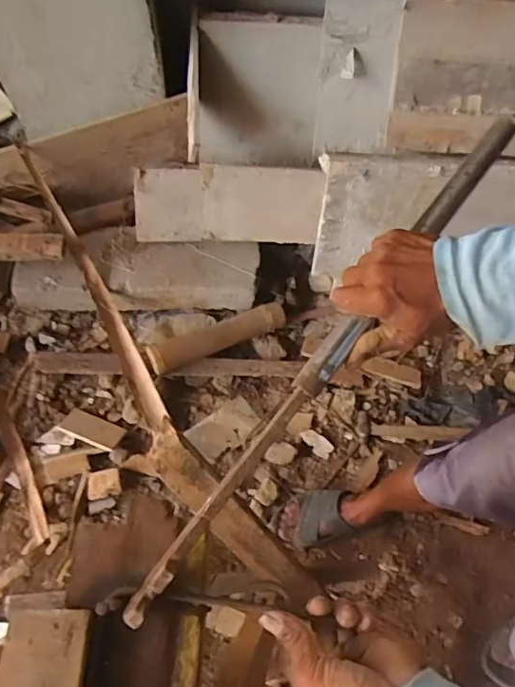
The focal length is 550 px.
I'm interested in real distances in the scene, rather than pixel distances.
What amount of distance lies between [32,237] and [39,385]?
347 millimetres

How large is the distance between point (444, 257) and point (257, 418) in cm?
92.9

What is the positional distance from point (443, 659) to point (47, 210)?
1322 mm

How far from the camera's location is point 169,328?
1.399 metres

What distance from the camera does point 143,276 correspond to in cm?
134.8

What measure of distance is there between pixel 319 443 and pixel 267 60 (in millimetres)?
912

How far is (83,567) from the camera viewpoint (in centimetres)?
44.6

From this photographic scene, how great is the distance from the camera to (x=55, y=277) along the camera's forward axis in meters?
1.331

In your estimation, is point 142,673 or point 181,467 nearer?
point 142,673

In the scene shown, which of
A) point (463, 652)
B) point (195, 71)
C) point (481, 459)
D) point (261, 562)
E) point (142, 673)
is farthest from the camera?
point (195, 71)

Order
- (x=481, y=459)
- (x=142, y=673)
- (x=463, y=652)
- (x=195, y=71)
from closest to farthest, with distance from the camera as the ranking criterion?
(x=142, y=673) → (x=481, y=459) → (x=463, y=652) → (x=195, y=71)

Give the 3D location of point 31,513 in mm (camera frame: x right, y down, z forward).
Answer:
(-492, 371, 1207)

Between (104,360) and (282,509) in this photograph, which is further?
(104,360)

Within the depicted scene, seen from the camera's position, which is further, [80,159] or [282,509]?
[80,159]

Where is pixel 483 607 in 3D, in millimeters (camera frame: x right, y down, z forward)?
(480, 562, 1161)

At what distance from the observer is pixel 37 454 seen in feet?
4.139

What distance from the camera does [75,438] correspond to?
4.185 ft

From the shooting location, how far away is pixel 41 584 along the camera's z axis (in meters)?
1.146

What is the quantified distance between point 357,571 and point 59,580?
632 millimetres

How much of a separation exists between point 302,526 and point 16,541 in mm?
620

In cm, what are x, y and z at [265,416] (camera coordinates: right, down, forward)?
(2.0, 17.8, 134.4)

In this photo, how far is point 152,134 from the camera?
53.47 inches

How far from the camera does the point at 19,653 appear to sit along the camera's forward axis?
40.0cm
